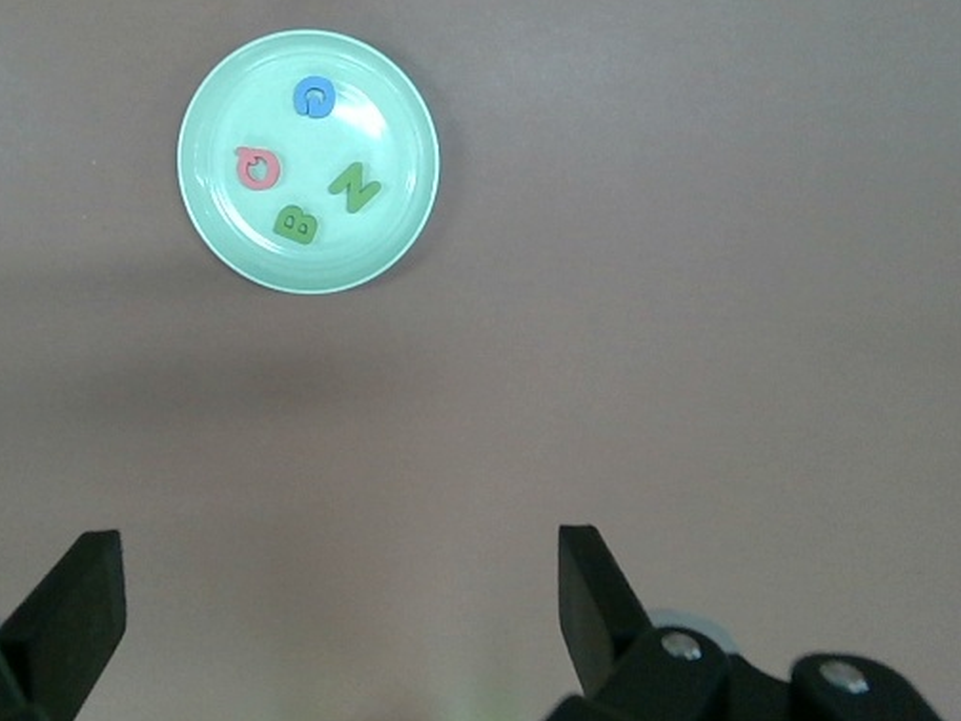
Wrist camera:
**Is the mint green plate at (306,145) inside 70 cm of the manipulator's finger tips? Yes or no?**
yes

